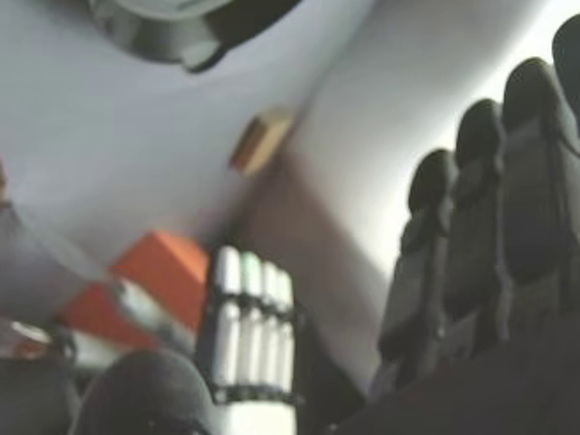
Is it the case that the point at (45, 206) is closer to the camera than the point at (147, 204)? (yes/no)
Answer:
yes
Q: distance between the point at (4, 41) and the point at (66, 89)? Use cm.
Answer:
5 cm
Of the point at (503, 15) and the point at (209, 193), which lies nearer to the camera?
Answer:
the point at (503, 15)
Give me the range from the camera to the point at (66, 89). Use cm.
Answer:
29 cm
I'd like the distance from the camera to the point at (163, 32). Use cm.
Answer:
29 cm
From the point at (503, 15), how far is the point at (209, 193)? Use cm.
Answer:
27 cm
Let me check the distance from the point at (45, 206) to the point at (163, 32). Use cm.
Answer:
12 cm
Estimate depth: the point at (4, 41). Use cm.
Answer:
25 cm
